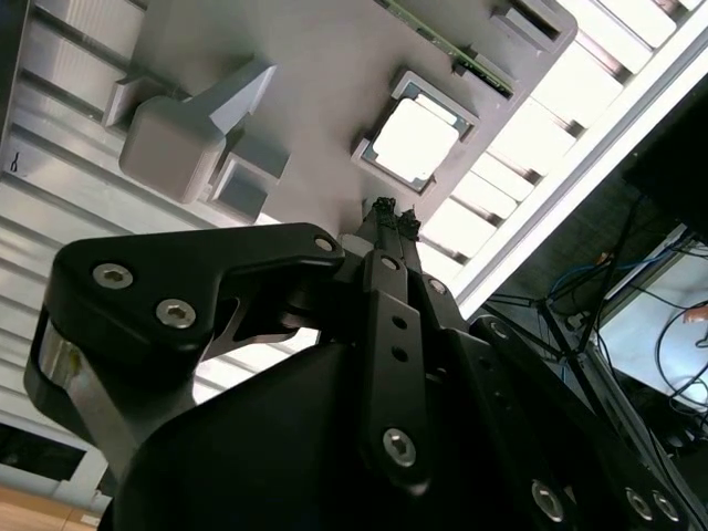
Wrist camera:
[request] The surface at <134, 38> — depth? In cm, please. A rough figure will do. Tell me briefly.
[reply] The surface at <134, 38> sits 26 centimetres from the camera.
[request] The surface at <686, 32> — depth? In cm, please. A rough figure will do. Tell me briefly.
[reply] The surface at <686, 32> sits 26 centimetres from the camera.
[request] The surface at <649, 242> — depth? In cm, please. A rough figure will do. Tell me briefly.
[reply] The surface at <649, 242> sits 124 centimetres from the camera.
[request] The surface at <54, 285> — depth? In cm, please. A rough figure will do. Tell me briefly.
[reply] The surface at <54, 285> sits 7 centimetres from the camera.
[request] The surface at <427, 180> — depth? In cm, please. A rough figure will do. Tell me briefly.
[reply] The surface at <427, 180> sits 29 centimetres from the camera.
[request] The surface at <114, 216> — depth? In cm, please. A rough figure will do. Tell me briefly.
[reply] The surface at <114, 216> sits 33 centimetres from the camera.
